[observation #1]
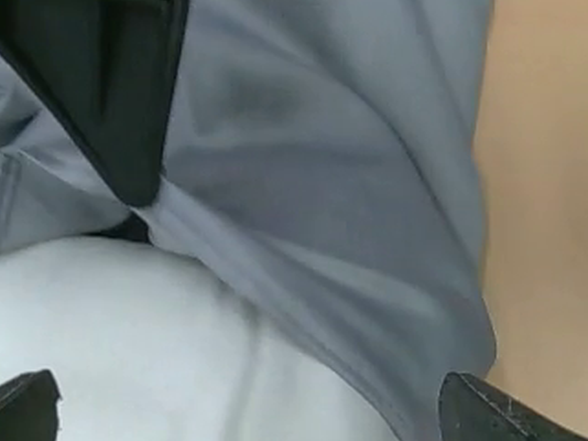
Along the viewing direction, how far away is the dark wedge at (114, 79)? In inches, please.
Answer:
It's roughly 9.3 inches from the lens.
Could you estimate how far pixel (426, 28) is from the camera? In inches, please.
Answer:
Approximately 17.7 inches.
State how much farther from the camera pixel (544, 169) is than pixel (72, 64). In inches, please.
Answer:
Something like 7.4 inches.
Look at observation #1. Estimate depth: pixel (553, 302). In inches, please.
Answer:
Maybe 15.3 inches.
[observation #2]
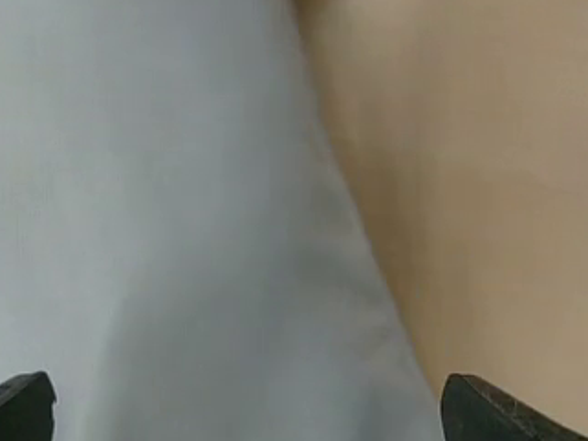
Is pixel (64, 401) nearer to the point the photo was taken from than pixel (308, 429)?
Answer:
Yes
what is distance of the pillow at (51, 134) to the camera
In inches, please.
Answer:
7.8 inches from the camera.
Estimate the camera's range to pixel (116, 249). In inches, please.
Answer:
Roughly 7.7 inches from the viewpoint.
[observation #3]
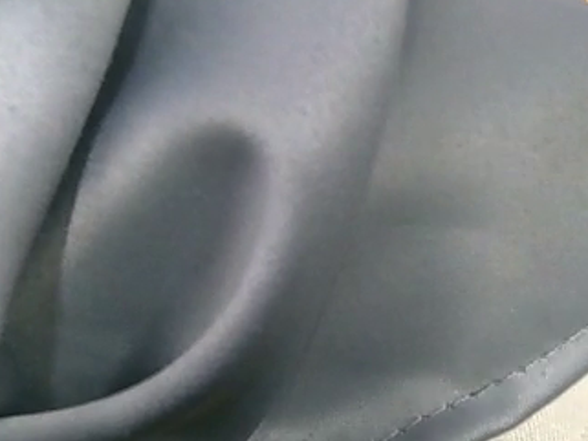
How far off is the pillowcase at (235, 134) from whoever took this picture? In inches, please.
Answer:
Maybe 2.5 inches.
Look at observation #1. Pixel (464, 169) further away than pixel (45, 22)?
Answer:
Yes
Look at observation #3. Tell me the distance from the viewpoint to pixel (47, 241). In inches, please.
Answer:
The depth is 2.6 inches.
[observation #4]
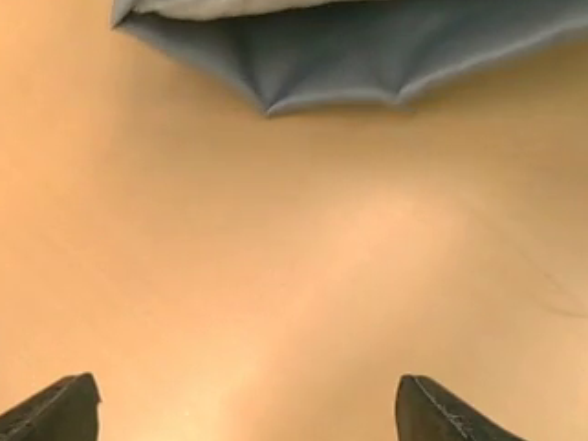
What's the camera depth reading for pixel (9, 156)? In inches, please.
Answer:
Roughly 13.1 inches from the viewpoint.
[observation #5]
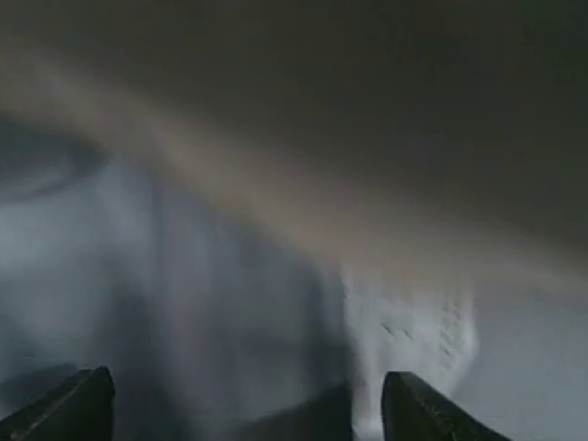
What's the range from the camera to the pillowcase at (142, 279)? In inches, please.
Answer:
The depth is 6.0 inches.
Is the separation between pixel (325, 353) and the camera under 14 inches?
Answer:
Yes
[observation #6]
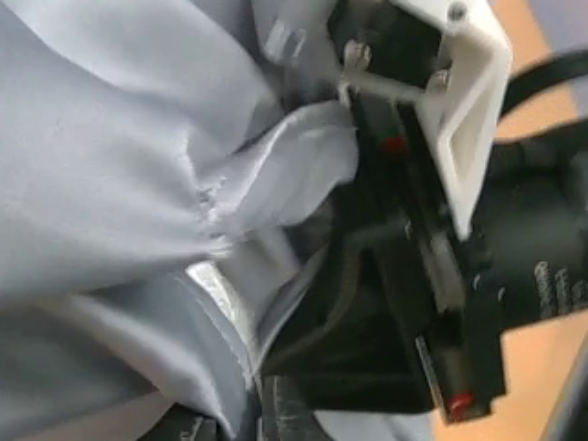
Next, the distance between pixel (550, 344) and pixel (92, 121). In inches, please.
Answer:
That's roughly 20.7 inches.
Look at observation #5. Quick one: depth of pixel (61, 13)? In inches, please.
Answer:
It's about 5.6 inches away.
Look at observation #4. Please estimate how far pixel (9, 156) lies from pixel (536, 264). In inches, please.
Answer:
9.6 inches or so.
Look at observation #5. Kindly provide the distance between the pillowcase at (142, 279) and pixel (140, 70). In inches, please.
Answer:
Just about 1.7 inches.
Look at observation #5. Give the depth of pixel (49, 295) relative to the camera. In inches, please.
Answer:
About 5.8 inches from the camera.
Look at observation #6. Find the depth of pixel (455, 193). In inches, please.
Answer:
Roughly 7.1 inches.
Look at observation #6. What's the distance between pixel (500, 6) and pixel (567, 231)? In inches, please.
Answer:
The distance is about 22.0 inches.
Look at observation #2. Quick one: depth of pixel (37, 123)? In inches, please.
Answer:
It's about 7.8 inches away.
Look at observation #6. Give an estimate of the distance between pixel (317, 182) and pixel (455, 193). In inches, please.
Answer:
Looks like 1.4 inches.
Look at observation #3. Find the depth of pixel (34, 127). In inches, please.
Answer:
Approximately 2.5 inches.
